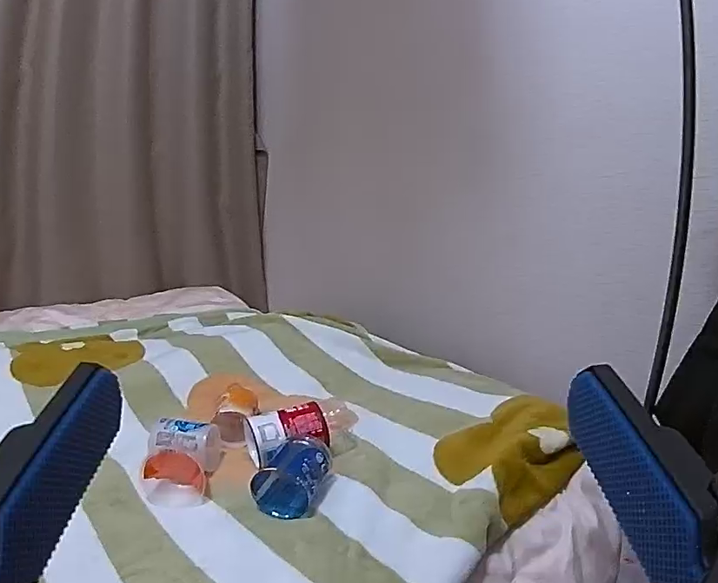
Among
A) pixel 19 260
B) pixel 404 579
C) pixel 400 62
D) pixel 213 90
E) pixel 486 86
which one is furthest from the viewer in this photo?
pixel 213 90

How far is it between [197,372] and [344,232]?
0.464 m

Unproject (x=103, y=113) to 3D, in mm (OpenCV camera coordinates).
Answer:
(-562, -376, 1034)

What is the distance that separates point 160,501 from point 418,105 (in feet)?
2.383

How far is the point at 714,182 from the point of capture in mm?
549

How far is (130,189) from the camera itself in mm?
1088

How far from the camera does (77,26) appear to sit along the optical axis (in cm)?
96.7

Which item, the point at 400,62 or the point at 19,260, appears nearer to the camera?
the point at 400,62

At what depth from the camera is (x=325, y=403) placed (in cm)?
65.1

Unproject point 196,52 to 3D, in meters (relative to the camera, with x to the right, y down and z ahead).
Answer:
(-0.375, -0.541, 1.105)

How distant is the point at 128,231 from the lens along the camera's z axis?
110.5 cm

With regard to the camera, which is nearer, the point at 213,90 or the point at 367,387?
the point at 367,387

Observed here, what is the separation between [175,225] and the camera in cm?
117.2

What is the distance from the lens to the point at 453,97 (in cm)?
82.3

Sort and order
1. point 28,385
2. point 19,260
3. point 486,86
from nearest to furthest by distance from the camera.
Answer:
point 28,385
point 486,86
point 19,260

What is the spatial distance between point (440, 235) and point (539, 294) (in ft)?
0.678

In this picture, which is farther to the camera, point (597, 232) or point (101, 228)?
point (101, 228)

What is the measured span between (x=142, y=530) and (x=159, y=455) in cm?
8.8

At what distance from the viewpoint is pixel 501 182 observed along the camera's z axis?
31.00 inches

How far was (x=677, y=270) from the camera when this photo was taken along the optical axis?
1.450 ft

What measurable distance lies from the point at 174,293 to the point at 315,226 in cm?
36.4

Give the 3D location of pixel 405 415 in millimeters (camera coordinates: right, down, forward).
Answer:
(55, 147, 624)

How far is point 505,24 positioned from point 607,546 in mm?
716
